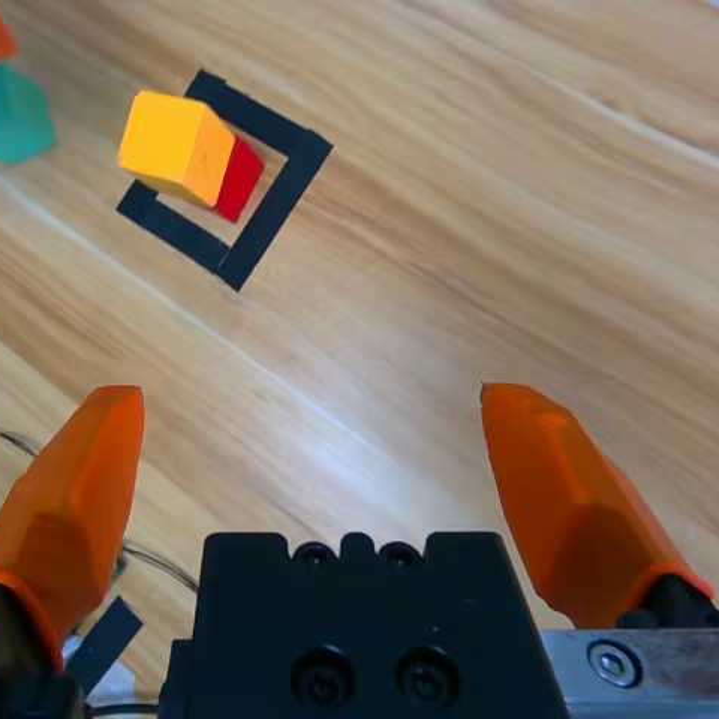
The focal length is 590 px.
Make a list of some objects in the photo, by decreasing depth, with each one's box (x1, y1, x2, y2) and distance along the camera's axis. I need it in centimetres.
black tape square: [66, 598, 144, 697]; 37.1 cm
black tape square: [117, 70, 333, 291]; 34.5 cm
red cube: [216, 136, 264, 223]; 32.8 cm
yellow cube: [118, 91, 235, 207]; 27.8 cm

